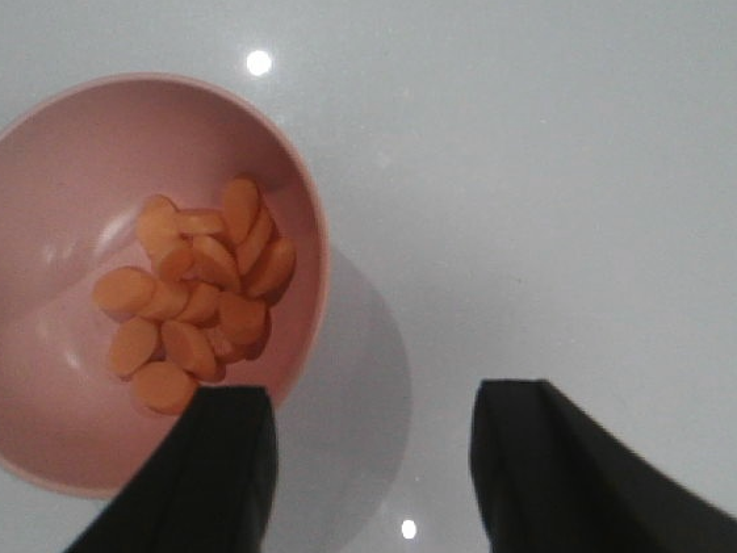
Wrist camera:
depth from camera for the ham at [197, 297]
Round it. about 25 cm
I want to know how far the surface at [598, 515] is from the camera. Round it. about 8 cm
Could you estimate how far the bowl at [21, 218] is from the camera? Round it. about 24 cm
